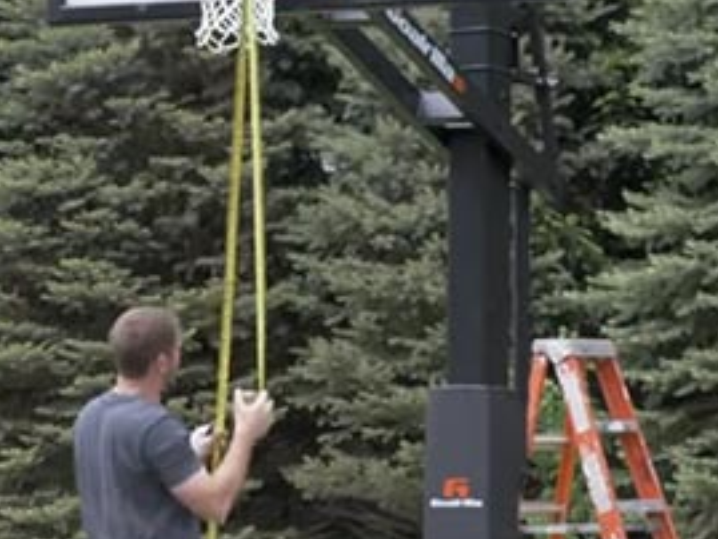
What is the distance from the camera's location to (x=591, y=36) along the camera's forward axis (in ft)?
81.6

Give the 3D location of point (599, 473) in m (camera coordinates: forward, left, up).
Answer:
(11.69, -0.95, -0.81)

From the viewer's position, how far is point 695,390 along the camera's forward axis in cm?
2220

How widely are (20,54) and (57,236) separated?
61.7 inches

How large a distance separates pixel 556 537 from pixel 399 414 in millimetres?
10584

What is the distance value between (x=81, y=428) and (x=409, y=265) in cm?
1309

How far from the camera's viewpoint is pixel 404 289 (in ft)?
74.2

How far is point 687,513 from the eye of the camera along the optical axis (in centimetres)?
2196

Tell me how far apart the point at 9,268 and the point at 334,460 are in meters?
3.37

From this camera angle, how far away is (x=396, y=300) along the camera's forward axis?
2268 cm

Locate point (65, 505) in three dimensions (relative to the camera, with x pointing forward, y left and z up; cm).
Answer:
(2352, 235, -189)

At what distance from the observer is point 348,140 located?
2319 centimetres

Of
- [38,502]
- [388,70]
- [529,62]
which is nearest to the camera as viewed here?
[388,70]

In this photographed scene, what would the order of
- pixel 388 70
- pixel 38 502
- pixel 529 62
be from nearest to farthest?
pixel 388 70, pixel 529 62, pixel 38 502

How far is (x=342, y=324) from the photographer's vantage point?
23.9 meters

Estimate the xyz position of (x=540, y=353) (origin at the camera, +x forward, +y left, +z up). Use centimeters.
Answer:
(1213, -74, -34)

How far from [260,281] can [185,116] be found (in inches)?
523

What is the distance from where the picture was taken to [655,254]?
73.6ft

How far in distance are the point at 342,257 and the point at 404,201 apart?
26.8 inches

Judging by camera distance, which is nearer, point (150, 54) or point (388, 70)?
point (388, 70)

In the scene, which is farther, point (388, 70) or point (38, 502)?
point (38, 502)

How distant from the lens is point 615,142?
22.5 m
